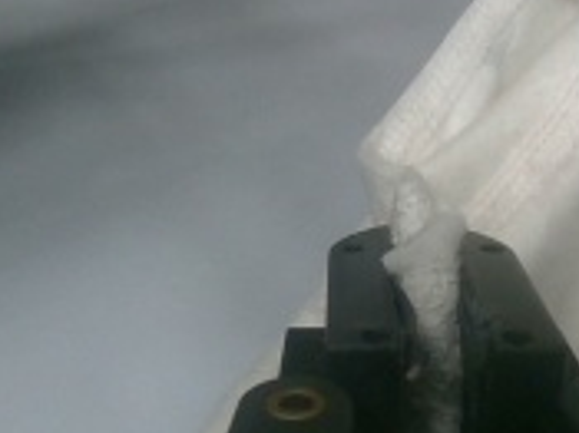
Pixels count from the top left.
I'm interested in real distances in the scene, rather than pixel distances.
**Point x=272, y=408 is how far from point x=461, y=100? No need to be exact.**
0.10m

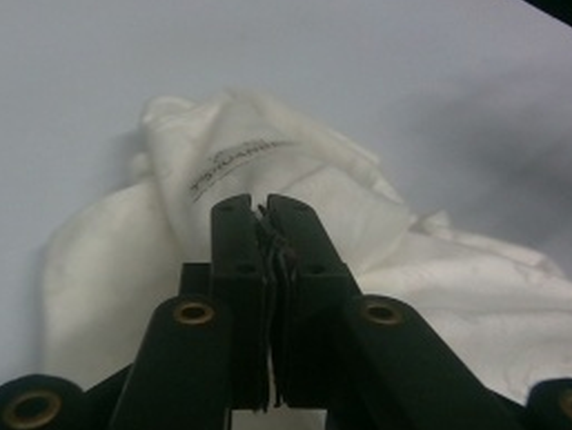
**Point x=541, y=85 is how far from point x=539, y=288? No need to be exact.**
0.25m

